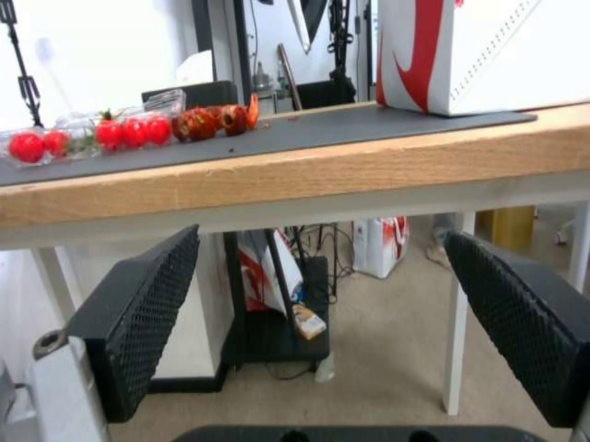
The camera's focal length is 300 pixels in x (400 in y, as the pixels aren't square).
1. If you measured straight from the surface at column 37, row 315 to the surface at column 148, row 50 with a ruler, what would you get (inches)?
33.9 in
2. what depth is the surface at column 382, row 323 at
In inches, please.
53.4 in
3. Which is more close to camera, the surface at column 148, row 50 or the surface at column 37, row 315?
the surface at column 148, row 50
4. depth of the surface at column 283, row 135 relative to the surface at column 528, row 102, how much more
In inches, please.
2.8 in
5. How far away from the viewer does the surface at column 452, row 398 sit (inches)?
37.5 in
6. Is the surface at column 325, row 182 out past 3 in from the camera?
yes
